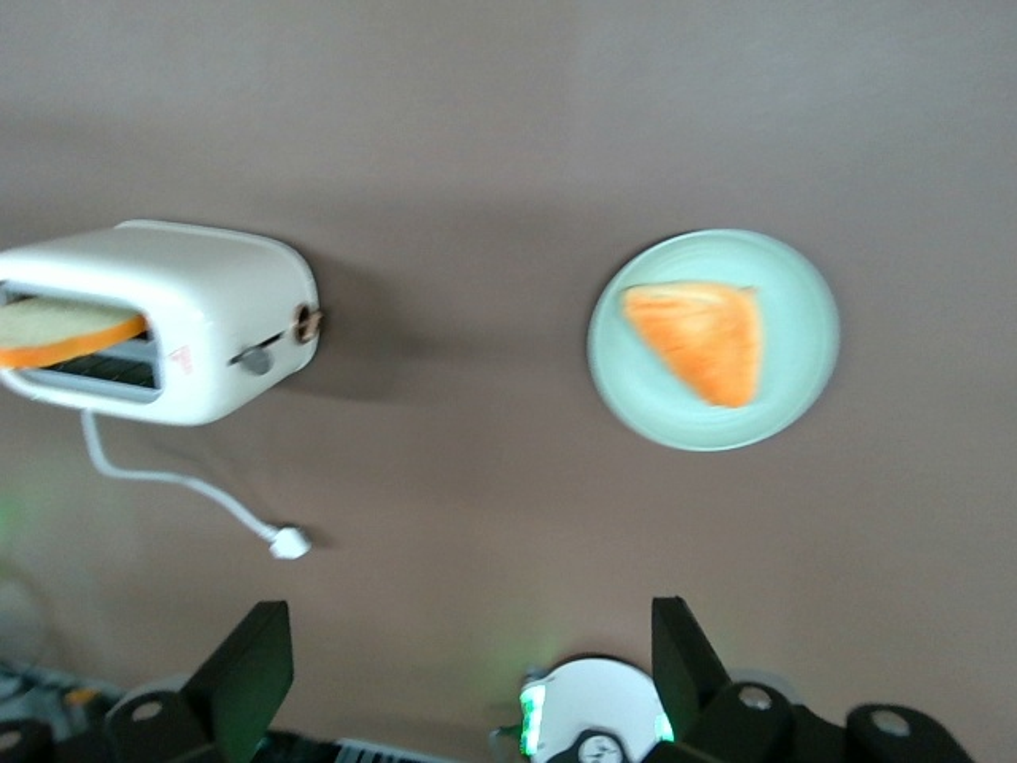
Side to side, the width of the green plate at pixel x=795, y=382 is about 0.21 metres.
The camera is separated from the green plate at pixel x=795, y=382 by 0.53 metres.
